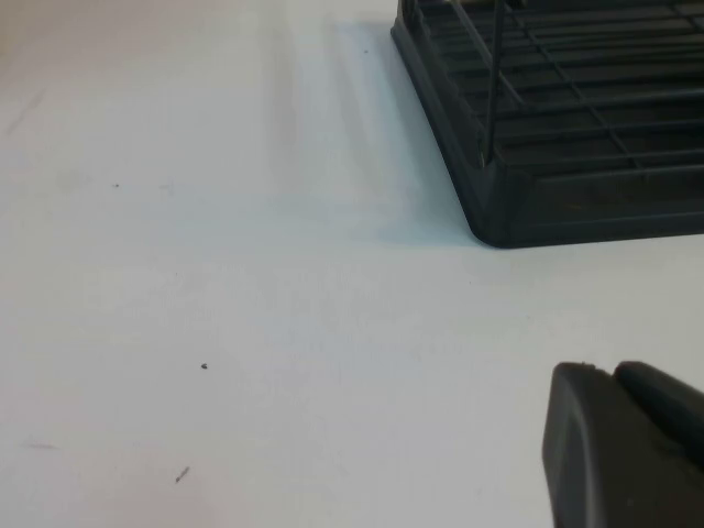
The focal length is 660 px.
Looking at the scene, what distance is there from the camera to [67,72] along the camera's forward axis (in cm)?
56.5

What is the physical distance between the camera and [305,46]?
0.577 meters

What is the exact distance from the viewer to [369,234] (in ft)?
1.220

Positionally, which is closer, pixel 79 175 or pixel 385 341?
pixel 385 341

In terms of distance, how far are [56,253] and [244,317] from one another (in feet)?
0.412

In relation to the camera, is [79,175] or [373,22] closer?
[79,175]

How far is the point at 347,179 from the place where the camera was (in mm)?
415

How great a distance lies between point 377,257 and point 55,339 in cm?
16.5

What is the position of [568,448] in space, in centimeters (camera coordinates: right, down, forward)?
(2.8, 2.2, 8.6)

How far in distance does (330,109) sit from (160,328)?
0.760ft

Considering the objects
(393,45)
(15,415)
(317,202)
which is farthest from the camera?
(393,45)

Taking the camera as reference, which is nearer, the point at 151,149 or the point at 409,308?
the point at 409,308

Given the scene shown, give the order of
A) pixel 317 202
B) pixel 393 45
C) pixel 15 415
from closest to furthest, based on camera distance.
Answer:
pixel 15 415
pixel 317 202
pixel 393 45

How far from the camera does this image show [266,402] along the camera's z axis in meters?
0.287

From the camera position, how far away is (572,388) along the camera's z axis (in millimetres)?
100

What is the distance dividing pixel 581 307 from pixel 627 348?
0.097ft

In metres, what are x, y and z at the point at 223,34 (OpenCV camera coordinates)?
(-0.110, -0.216, 0.608)

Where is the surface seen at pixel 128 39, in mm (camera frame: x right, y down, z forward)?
(-198, -214, 616)

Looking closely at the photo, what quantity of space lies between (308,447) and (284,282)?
10.3 centimetres

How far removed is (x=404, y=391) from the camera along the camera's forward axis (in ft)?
0.937

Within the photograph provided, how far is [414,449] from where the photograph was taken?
0.863ft

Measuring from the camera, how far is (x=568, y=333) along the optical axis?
30.4 centimetres

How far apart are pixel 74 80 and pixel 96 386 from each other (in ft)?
1.123
